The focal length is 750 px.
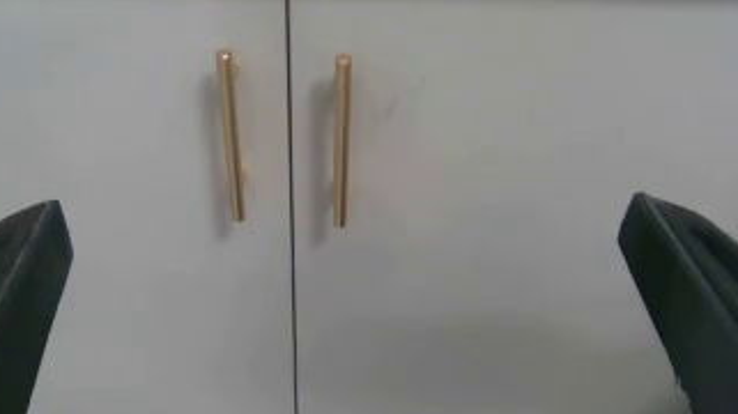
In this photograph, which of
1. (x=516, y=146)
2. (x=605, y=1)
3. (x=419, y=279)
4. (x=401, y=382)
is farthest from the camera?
(x=401, y=382)

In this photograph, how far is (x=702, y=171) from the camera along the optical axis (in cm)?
60.3

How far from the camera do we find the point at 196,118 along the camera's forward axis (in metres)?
0.562

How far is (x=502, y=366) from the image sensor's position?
0.756m

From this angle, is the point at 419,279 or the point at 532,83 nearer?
the point at 532,83

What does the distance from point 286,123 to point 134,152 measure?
0.412 ft

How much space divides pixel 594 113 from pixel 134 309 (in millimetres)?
445

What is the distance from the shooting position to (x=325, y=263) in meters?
0.662

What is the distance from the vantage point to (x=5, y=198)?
60.5 cm

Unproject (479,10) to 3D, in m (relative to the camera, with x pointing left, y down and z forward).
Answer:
(-0.072, -0.130, 0.512)

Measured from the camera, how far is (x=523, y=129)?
575 millimetres

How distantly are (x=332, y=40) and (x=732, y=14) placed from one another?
0.867 ft

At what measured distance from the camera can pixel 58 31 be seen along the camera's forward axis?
0.513 metres

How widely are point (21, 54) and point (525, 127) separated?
1.229ft

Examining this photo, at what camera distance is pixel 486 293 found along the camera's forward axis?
68.7 cm

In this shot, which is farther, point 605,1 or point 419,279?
point 419,279

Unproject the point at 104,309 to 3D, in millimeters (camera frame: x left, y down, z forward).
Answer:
(258, 100, 698)

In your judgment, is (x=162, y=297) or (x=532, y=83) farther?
(x=162, y=297)

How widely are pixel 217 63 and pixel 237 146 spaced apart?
0.069 meters

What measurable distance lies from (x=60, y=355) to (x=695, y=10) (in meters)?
0.641

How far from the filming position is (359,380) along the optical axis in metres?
0.772

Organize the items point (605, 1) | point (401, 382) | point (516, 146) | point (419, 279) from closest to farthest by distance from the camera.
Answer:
point (605, 1) < point (516, 146) < point (419, 279) < point (401, 382)

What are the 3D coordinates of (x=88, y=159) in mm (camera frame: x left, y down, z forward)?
(227, -38, 585)
